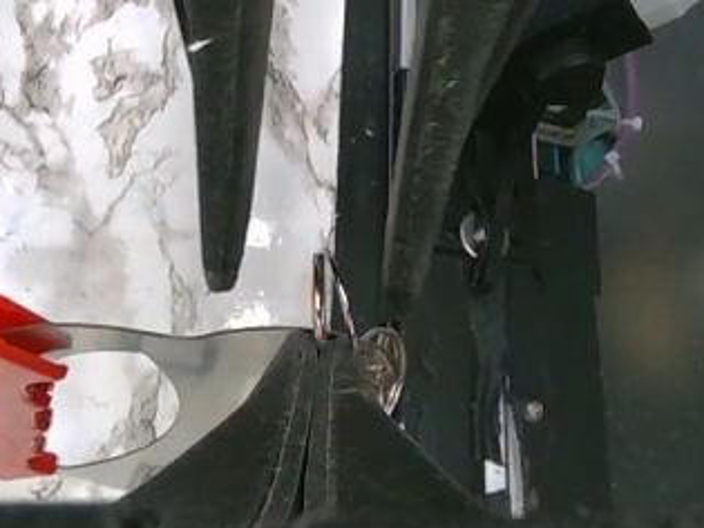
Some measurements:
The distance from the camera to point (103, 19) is 44.8 cm.
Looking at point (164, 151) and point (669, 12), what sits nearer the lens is point (669, 12).
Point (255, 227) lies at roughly 44.3 cm from the camera.
